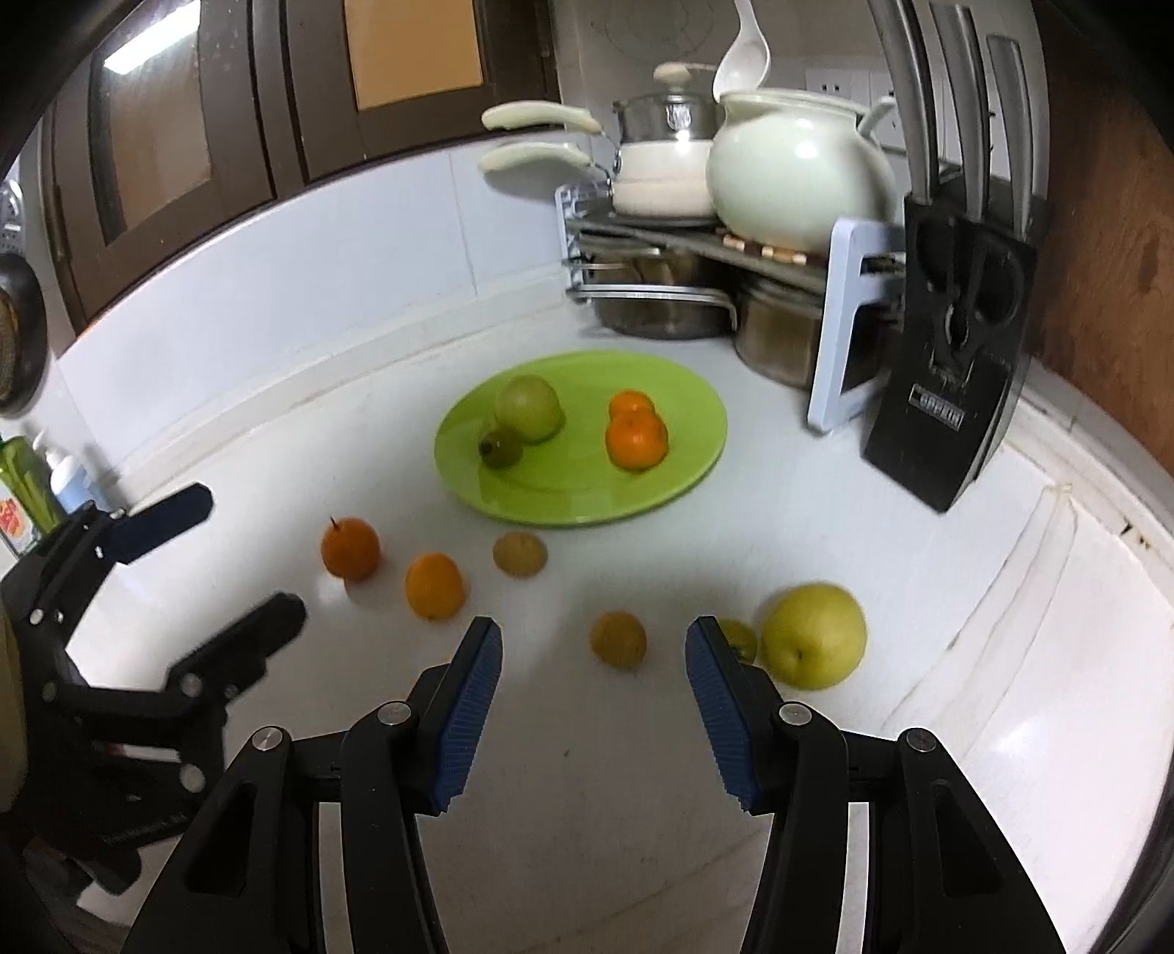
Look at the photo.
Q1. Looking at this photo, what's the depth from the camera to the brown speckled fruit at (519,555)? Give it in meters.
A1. 0.243

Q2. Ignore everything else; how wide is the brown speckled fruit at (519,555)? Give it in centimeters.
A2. 3.1

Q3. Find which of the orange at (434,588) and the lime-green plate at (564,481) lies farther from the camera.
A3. lime-green plate

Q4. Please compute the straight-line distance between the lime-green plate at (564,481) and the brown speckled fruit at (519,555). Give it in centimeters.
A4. 7.9

